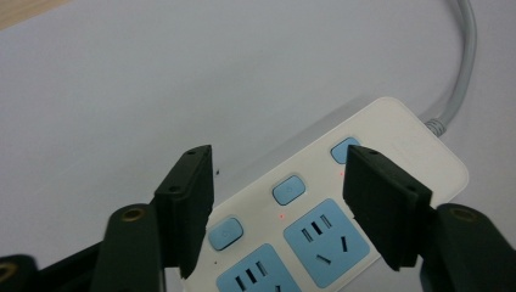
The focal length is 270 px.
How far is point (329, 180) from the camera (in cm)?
15.1
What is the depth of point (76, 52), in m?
0.231
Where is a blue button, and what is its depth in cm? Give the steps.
Position in the image: (289, 190)
Opposite edges: (276, 199), (301, 181)
Size in the image = sqrt((301 - 276)^2 + (199 - 181)^2) = 31 px
Actual size: about 1.7 cm
Depth = focal length * actual size / size in the image = 270 * 1.7 / 31 = 14.8 cm
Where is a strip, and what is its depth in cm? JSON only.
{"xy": [403, 128], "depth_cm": 16.0}
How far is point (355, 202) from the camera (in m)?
0.094
